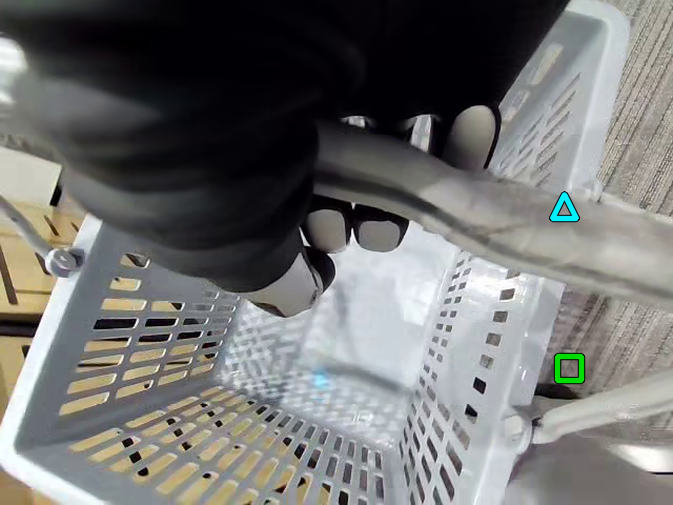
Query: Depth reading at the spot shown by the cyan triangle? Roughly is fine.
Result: Approximately 7 cm
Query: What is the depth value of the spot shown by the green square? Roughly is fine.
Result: Approximately 52 cm
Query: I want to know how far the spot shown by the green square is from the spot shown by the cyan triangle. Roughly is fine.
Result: Approximately 60 cm
